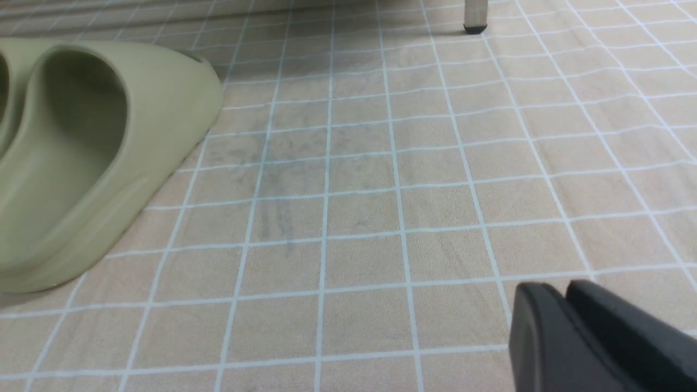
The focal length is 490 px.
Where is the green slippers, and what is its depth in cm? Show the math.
Pixel: (81, 152)
Edges: (23, 110), (142, 209)
Apparent span = sqrt((142 - 23)^2 + (209 - 110)^2) = 155 px
True span: about 11.7 cm
Depth = focal length * true span / apparent span = 490 * 11.7 / 155 = 37.0 cm
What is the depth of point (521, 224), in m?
0.301
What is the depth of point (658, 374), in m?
0.082
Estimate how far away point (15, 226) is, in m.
0.326
